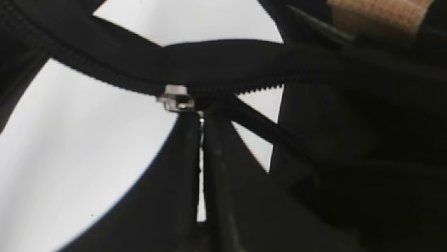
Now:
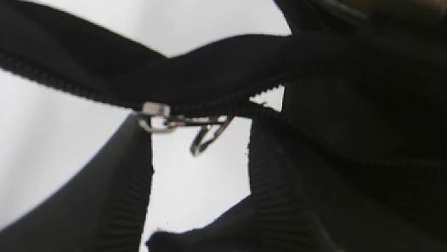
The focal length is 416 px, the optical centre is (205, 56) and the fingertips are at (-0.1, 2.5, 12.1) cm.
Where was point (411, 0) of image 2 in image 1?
[388, 24]
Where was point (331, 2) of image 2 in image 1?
[324, 26]
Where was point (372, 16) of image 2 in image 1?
[357, 38]
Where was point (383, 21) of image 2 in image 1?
[366, 42]
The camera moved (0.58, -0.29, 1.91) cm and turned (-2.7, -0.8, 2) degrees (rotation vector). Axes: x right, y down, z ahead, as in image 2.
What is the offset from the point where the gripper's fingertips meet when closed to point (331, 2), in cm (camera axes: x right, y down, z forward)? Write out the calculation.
Same point in image 1: (324, 26)
Lens distortion: small
Without the rotation = (324, 26) rotated by (2.7, 0.8, -2) degrees = (329, 2)
Shift in x = 329 - 331 = -2 px, too small to triangulate
Depth by eye ≈ 11.2 cm
Right of the camera = (x - centre x) · depth / focal length = (331 - 205) · 11.2 / 416 = 3.4 cm
Down from the camera = (y - centre y) · depth / focal length = (2 - 56) · 11.2 / 416 = -1.5 cm
From the fingertips = (right, down, depth) - fingertips = (3.4, -1.5, 11.2) - (-0.1, 2.5, 12.1) = (3.5, -4.0, -0.9) cm
Between the fingers? no
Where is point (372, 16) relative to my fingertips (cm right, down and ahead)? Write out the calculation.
Same point in image 1: (357, 38)
Lens distortion: small
Without the rotation = (357, 38) rotated by (2.7, 0.8, -2) degrees = (363, 13)
Shift in x = 363 - 372 = -9 px, too small to triangulate
Depth by eye ≈ 10.8 cm
Right of the camera = (x - centre x) · depth / focal length = (372 - 205) · 10.8 / 416 = 4.3 cm
Down from the camera = (y - centre y) · depth / focal length = (16 - 56) · 10.8 / 416 = -1.0 cm
From the fingertips = (right, down, depth) - fingertips = (4.3, -1.0, 10.8) - (-0.1, 2.5, 12.1) = (4.4, -3.5, -1.3) cm
Between the fingers? no
